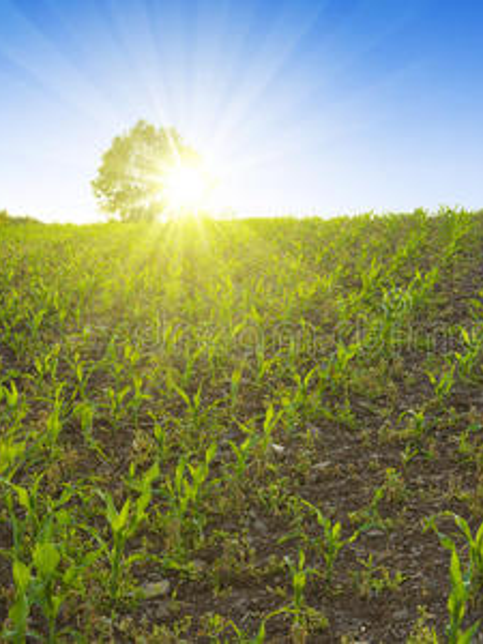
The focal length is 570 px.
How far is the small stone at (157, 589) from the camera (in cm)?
327.5
